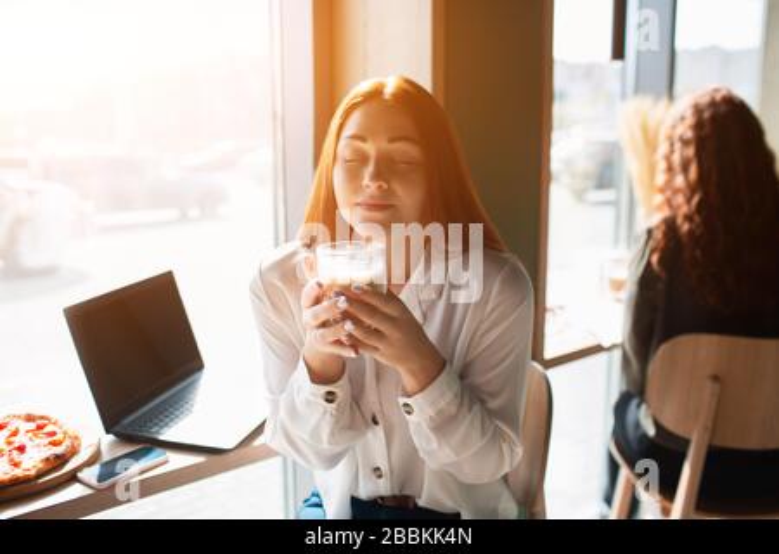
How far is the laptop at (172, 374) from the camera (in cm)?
108.4
